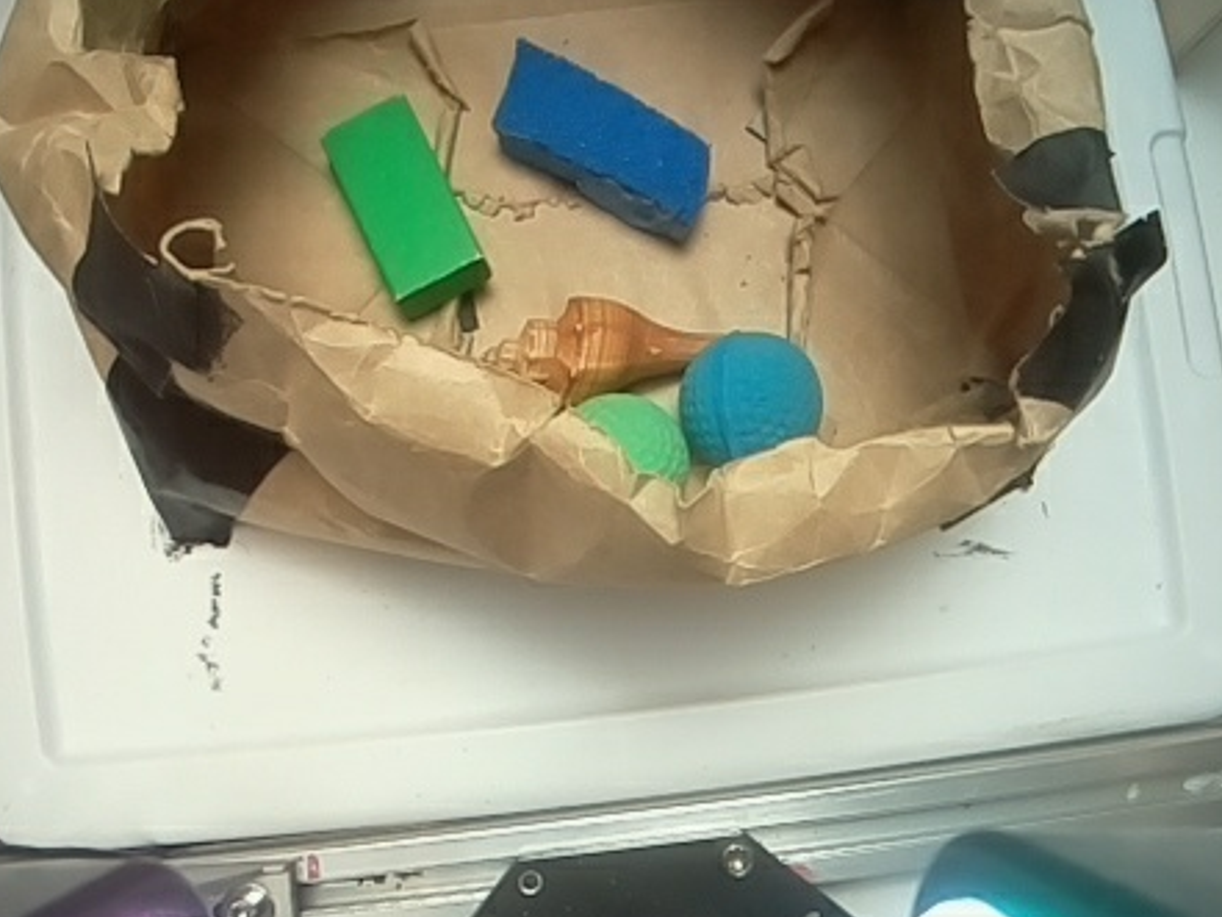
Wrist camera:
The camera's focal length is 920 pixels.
- From the camera, how far is the green block at (405,203) (inches)? No need to be exact.
- 10 in.
- 2.3 in wide hole, the green block at (405,203) pass or not
(yes/no)
- Yes.
- the depth at the blue block at (602,139) (inches)? No need to be exact.
- 11 in.
